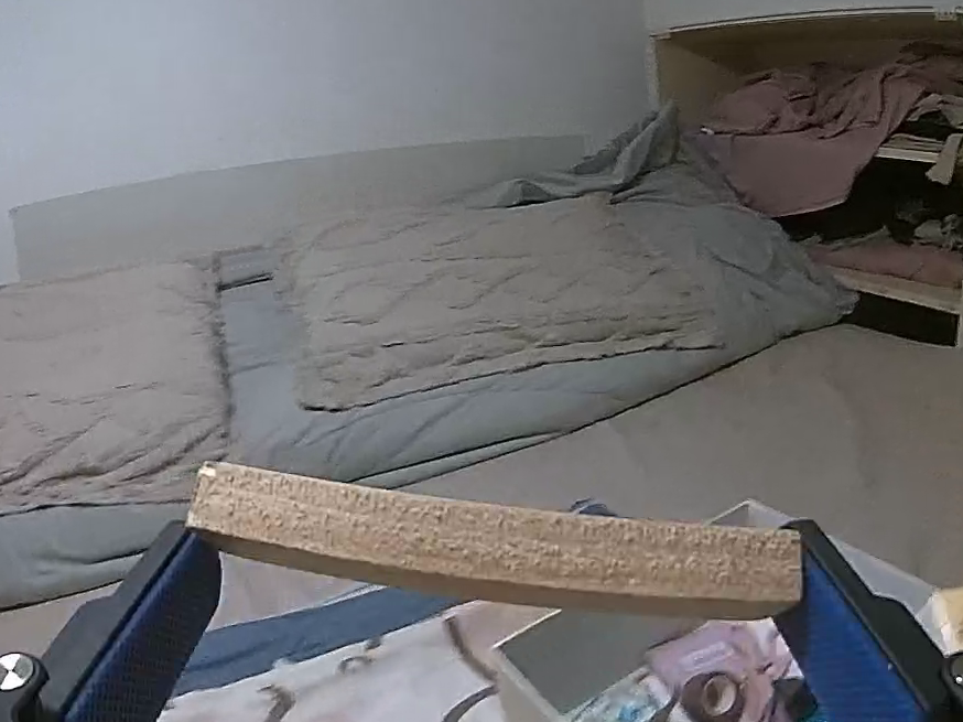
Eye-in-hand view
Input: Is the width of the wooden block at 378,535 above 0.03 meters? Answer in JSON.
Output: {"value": false}
